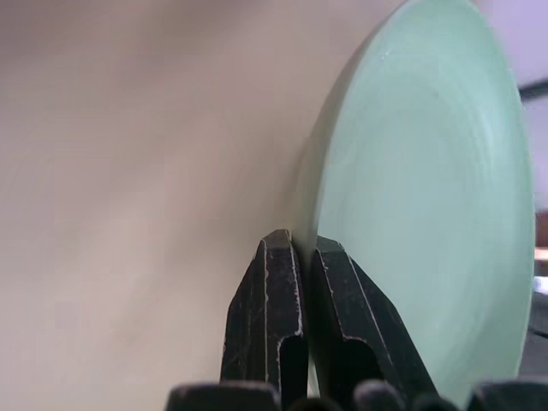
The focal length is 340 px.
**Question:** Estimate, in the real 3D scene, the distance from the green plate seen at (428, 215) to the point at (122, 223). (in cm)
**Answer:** 14.1 centimeters

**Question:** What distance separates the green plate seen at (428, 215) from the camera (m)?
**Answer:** 0.160 meters

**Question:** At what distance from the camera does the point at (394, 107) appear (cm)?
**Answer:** 13.7 centimeters

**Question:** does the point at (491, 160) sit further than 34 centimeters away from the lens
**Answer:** no

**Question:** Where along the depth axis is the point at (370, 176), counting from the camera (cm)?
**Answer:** 13.3 centimeters

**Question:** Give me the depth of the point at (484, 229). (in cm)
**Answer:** 18.8 centimeters

